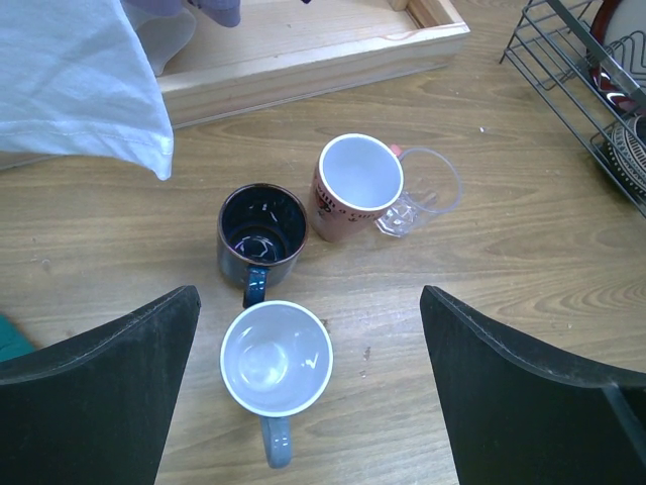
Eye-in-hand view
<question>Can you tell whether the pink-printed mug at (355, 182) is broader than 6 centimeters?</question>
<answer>Yes.</answer>
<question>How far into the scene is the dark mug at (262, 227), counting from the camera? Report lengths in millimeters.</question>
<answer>Somewhere near 337 millimeters.</answer>
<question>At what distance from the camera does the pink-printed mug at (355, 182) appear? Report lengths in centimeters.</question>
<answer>It's about 35.3 centimeters away.</answer>
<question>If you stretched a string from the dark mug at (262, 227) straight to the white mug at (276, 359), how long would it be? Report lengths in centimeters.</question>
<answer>Approximately 10.9 centimeters.</answer>
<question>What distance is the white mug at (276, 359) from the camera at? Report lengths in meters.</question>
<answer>0.312 meters.</answer>
